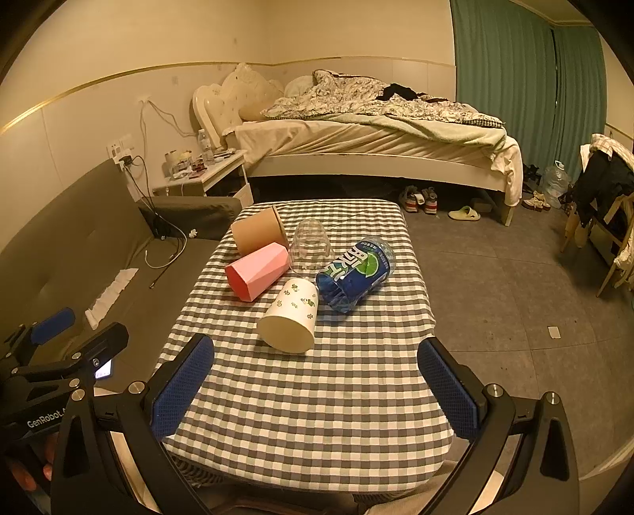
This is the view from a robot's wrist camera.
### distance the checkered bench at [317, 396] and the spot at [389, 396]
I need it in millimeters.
84

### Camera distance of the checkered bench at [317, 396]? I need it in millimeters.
256

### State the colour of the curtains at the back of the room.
The curtains are green.

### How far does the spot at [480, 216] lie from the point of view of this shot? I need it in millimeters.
1389

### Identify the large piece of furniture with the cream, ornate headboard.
It is a bed.

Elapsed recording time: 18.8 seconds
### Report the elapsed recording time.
The elapsed recording time is 18.8 seconds.

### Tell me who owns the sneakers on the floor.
I can't tell from the photo who owns the sneakers.

